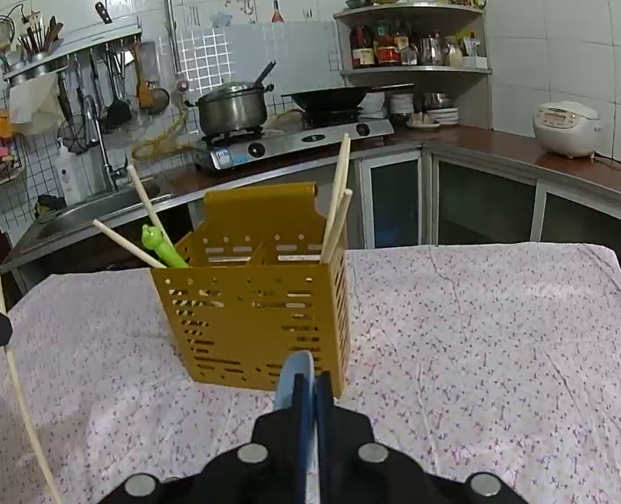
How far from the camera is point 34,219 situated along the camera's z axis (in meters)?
1.237

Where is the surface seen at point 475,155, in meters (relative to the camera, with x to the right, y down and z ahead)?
(0.577, -0.352, 1.158)

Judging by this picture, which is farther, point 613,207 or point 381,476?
point 613,207

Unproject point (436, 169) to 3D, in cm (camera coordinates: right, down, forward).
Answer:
(50.0, -33.9, 137.2)

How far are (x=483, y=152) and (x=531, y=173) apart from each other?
203 millimetres

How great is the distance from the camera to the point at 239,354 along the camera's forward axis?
306 mm

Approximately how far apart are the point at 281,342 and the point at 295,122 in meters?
1.425

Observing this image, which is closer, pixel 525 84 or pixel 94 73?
pixel 94 73

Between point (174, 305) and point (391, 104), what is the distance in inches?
70.59

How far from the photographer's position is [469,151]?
117.7 centimetres

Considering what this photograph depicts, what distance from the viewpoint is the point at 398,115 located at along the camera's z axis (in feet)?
5.880

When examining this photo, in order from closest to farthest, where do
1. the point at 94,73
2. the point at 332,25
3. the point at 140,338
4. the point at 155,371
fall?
1. the point at 155,371
2. the point at 140,338
3. the point at 94,73
4. the point at 332,25

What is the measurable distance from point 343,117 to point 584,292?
1172 millimetres

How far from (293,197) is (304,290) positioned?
9.3cm

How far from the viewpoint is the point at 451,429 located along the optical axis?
252 millimetres

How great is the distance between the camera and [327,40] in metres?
1.638

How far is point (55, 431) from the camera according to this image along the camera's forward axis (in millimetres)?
269

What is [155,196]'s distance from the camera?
1.043 m

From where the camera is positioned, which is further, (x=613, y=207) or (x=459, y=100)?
(x=459, y=100)

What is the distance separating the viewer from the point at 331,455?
77 millimetres

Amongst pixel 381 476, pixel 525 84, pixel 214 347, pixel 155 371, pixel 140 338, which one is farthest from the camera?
pixel 525 84

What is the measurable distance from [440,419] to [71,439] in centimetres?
34.7

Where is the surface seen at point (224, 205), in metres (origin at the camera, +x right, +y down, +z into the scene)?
(-0.079, -0.044, 0.329)
